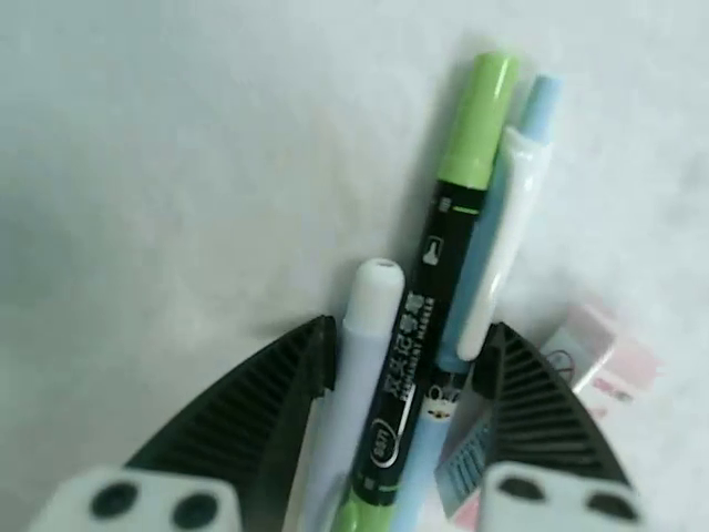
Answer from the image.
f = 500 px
From where the picture was taken, point <620, 55> is about 11.0 cm away.
From where the picture was taken, point <362, 100> is about 11.5 cm away.
From where the picture was taken, point <410, 67> is about 11.3 cm away.
